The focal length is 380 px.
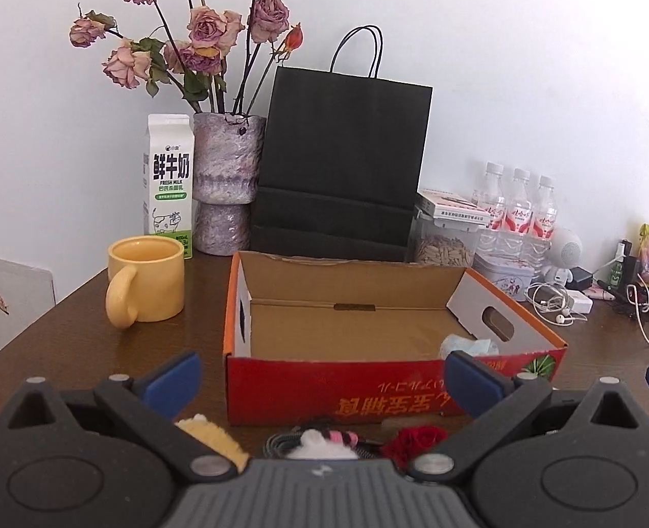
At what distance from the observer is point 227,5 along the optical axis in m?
0.59

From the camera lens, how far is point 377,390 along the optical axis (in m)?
0.29

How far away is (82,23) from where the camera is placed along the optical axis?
16.80 inches

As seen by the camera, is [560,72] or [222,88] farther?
[560,72]

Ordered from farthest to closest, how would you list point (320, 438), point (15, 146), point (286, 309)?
point (15, 146) → point (286, 309) → point (320, 438)

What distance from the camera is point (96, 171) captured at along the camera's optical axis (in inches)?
27.86

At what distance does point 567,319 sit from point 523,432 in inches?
23.95

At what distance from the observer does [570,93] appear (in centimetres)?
61.5

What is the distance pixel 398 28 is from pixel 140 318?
2.095 feet

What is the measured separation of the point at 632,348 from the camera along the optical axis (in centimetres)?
48.0

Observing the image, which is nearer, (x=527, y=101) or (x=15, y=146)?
(x=527, y=101)

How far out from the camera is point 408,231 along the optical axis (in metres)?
0.61

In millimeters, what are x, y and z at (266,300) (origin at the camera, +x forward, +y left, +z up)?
(490, 75, -48)

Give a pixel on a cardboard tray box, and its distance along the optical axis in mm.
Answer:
(390, 328), 479 mm

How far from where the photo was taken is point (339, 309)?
0.51 meters

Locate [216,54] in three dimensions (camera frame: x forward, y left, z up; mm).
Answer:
(450, 147, 285)

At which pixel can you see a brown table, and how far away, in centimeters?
(70, 328), 36.0 centimeters

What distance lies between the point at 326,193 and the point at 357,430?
0.39m

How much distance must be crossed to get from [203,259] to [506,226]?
21.78 inches
